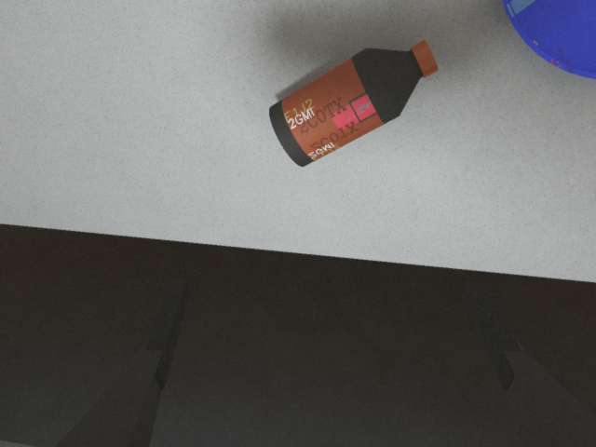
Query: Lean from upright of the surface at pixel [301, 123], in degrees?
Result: 75
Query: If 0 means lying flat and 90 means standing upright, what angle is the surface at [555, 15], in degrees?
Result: 18
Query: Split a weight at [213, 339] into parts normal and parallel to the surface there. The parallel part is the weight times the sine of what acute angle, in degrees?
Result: 90
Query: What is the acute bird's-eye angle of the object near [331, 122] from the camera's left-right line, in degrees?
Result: 31
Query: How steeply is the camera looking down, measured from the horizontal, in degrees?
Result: 62
